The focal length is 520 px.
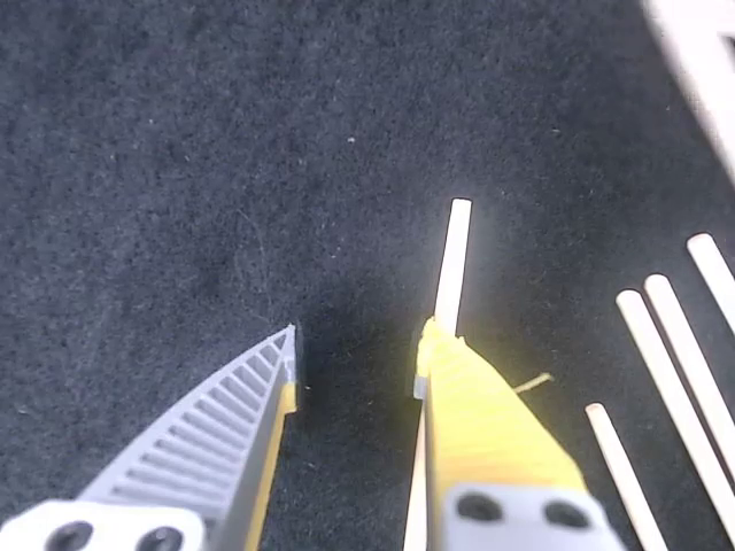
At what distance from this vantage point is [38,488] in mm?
116

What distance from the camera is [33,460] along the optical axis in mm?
116

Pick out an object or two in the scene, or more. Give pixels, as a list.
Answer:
- single chopstick (457, 258)
